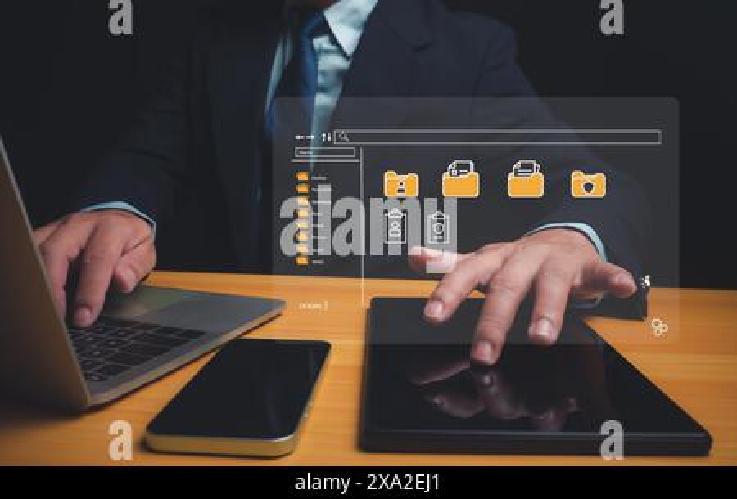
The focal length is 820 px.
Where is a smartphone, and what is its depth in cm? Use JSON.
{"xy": [243, 401], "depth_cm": 44.3}
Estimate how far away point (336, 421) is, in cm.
45.2
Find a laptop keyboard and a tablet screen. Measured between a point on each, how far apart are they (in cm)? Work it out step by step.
Laptop keyboard: at (123, 346), depth ~ 52.0 cm
Tablet screen: at (505, 391), depth ~ 46.0 cm
Difference in the image plane ~ 23.2 cm
Depth difference = 52.0 - 46.0 = 6.0 cm
Distance = sqrt(difference in the image plane**2 + depth difference**2) = sqrt(23.2**2 + 6.0**2) = 24.0 cm
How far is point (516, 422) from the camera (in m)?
0.425
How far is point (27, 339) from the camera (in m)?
0.422
